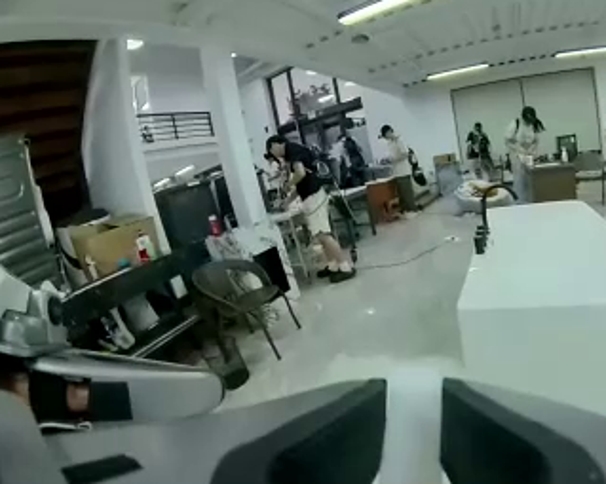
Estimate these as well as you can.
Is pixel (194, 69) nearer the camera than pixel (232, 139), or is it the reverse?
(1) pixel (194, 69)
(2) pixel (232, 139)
2
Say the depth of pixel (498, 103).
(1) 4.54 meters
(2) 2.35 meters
1
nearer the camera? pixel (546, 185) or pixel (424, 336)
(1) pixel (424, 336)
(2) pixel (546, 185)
1
